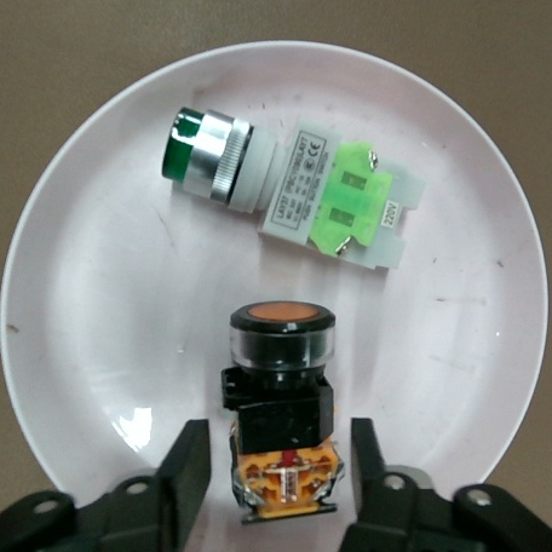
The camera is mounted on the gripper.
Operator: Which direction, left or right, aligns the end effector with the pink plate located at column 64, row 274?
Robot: Left.
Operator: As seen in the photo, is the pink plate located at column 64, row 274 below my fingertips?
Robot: No.
